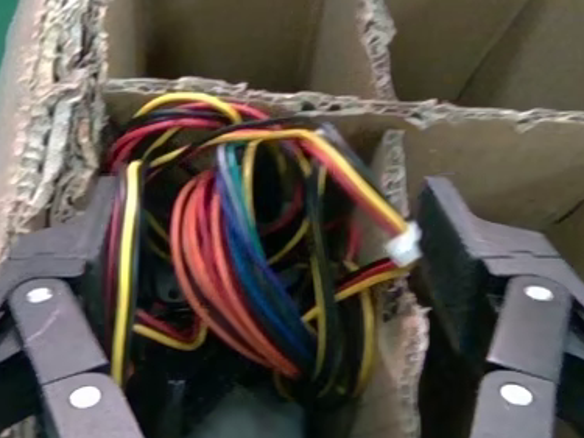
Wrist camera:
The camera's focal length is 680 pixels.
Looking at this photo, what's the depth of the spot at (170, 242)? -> Somewhere near 6.5 inches.
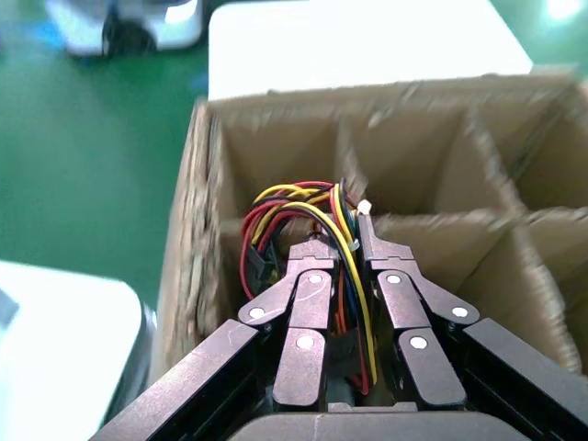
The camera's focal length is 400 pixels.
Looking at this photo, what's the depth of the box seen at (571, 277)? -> Somewhere near 10.2 inches.
